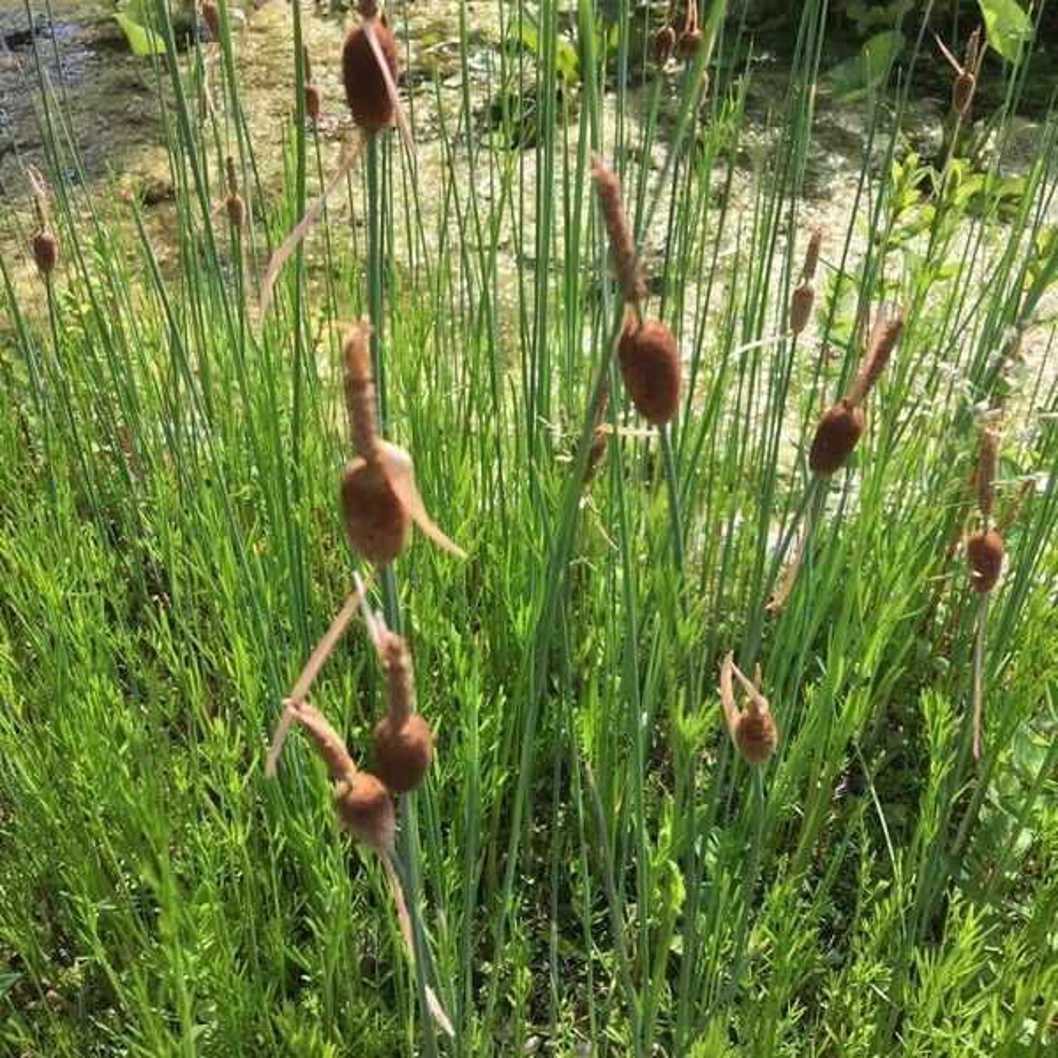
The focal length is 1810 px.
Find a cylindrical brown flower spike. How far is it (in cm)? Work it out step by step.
Position in the image: (849, 409)
Opposite edges: (817, 473), (898, 312)
Apparent size = sqrt((898 - 817)^2 + (473 - 312)^2) = 180 px
Real size ≈ 6.0 cm
Distance = focal length * real size / apparent size = 1810 * 6.0 / 180 = 60.3 cm
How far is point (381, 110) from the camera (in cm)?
51.7
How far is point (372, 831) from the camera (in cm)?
53.8
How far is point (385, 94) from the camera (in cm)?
51.3
